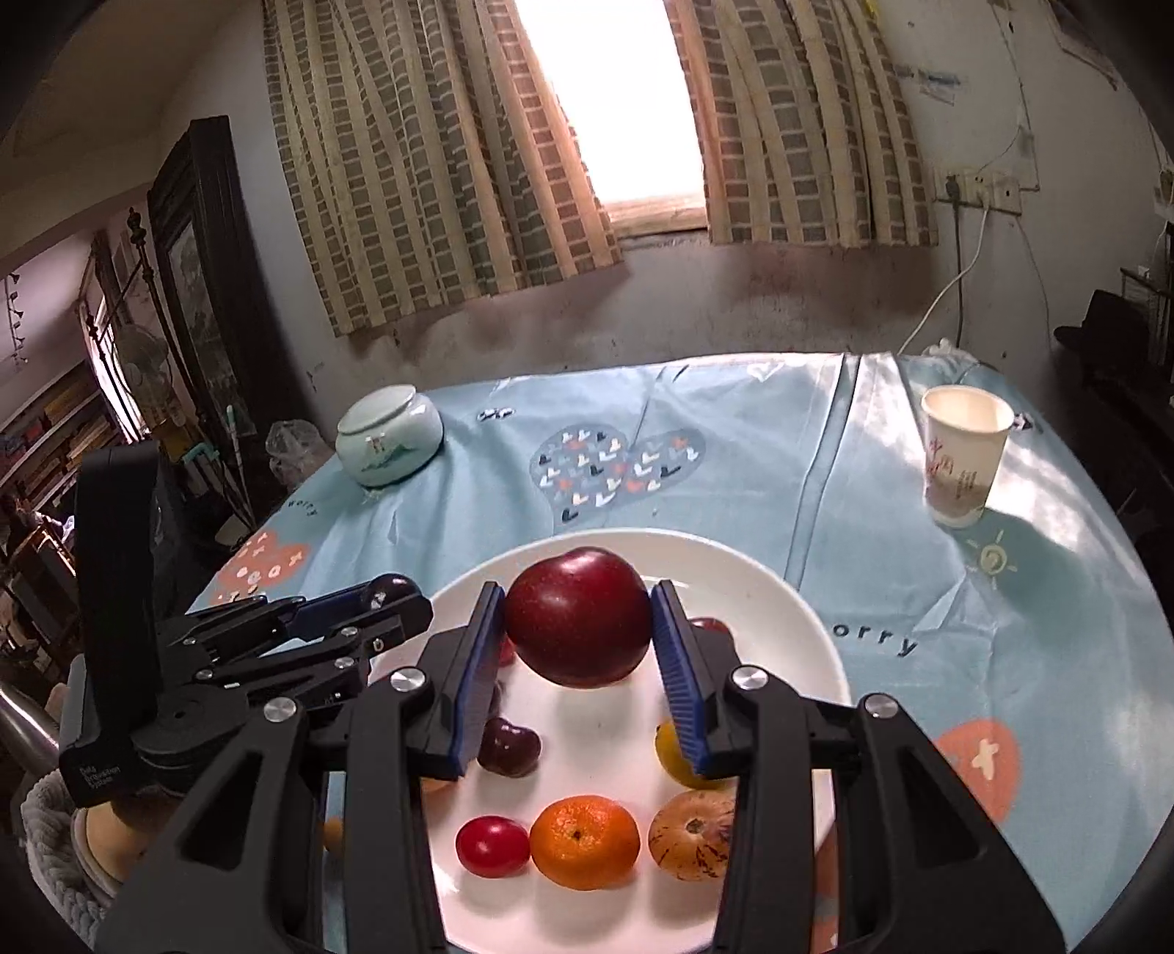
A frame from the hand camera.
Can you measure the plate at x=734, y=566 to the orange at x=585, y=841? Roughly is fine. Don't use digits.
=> Seventeen centimetres.
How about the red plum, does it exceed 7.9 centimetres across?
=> No.
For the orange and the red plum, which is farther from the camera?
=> The orange.
